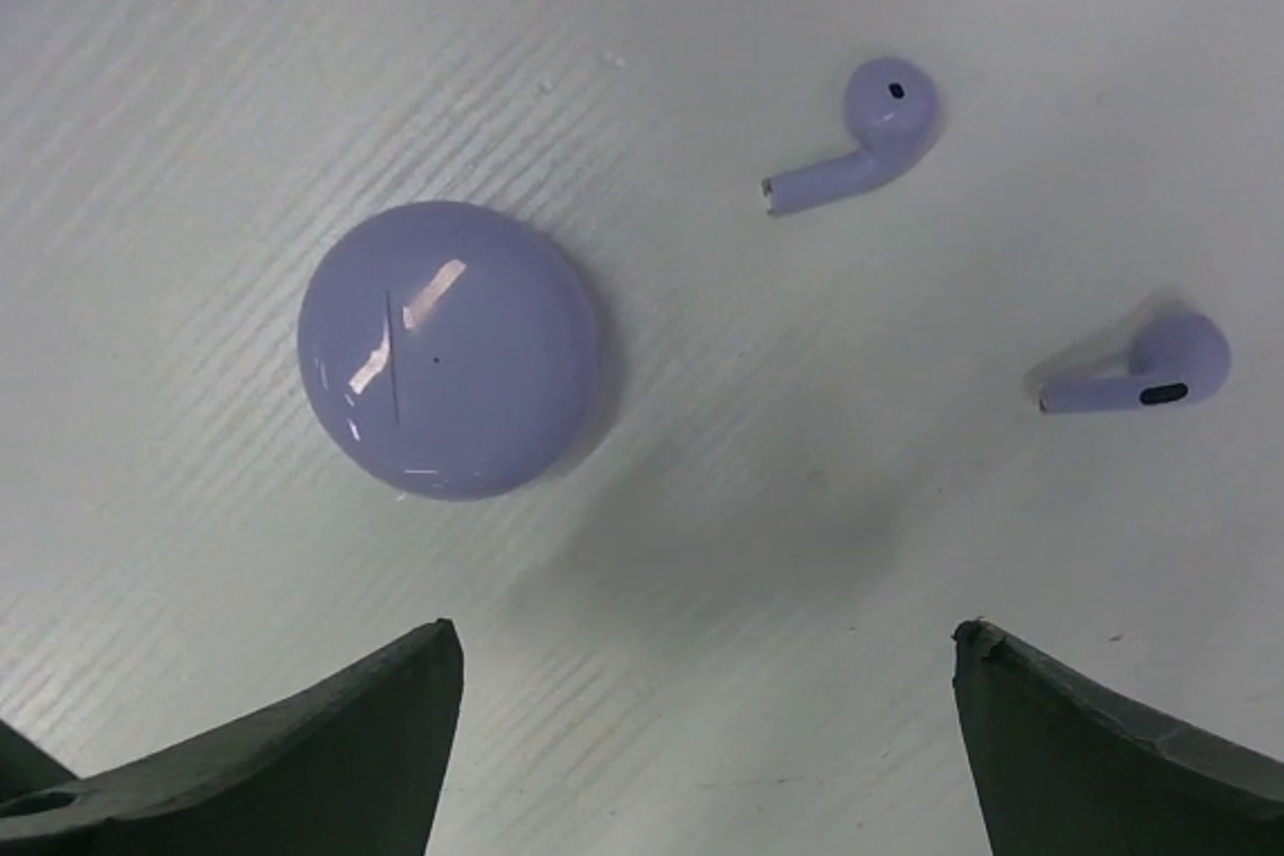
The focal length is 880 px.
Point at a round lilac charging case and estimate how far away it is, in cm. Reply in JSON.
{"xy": [451, 364], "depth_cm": 14.0}
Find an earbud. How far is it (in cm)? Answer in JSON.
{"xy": [892, 101], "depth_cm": 13.8}
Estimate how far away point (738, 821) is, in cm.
18.5
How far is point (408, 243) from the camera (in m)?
0.137
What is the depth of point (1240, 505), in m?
0.169
